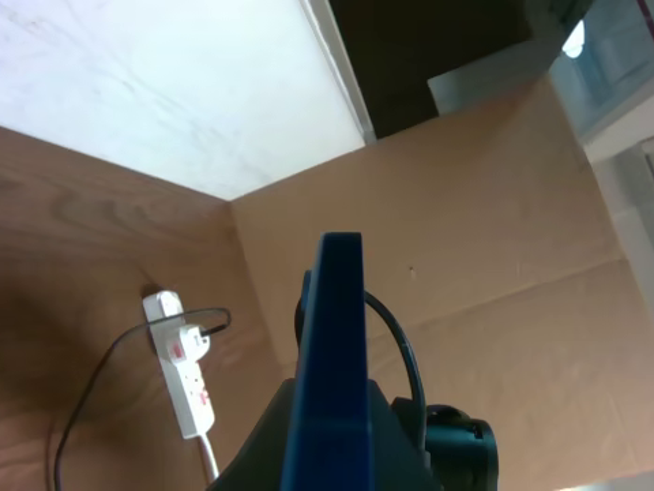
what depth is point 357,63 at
28.5 in
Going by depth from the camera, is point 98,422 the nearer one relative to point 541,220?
yep
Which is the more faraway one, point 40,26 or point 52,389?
point 52,389
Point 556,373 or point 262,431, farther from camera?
point 556,373
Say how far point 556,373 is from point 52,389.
34.2 in
